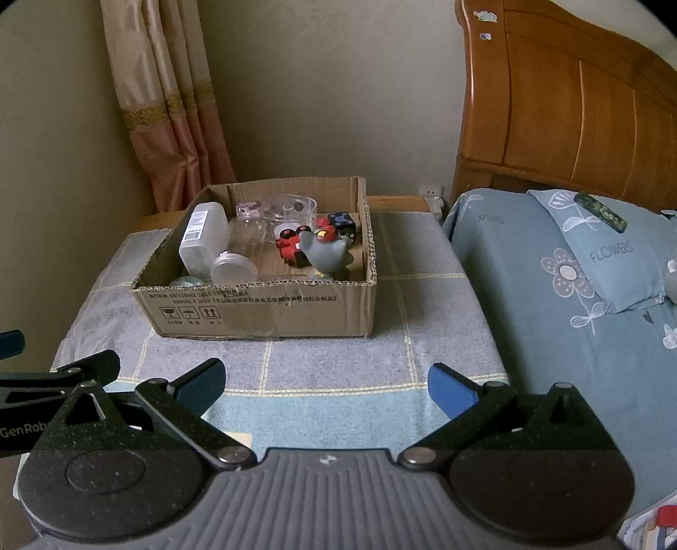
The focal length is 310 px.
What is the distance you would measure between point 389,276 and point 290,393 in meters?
0.198

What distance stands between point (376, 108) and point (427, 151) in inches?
8.62

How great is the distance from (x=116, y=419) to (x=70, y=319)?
0.707 m

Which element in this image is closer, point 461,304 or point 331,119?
point 461,304

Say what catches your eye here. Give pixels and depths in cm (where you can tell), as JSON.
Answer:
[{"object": "clear lidded container", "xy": [292, 207]}, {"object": "grey toy bird", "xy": [328, 254], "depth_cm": 31.6}, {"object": "dark dice cube", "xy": [345, 222], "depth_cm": 41.3}, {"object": "clear round jar", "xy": [235, 267]}, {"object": "clear plastic bottle", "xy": [201, 241]}, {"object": "open cardboard box", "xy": [262, 309], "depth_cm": 29.8}]

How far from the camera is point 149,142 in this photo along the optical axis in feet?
2.095

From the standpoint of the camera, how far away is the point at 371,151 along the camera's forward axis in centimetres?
95.4

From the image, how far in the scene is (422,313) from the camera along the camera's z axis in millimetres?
352

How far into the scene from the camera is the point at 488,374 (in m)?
0.287

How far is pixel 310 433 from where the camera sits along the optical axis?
0.258 metres

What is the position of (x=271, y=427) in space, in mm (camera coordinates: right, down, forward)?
(-51, 123, 263)

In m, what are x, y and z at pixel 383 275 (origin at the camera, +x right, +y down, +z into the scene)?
(0.071, -0.020, 0.401)

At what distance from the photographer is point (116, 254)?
46.9 cm

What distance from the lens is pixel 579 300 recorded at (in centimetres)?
47.8

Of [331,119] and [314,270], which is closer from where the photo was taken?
[314,270]

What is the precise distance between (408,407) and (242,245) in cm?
30.6

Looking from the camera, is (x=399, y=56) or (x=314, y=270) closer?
(x=314, y=270)

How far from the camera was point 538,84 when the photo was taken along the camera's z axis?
0.569 metres
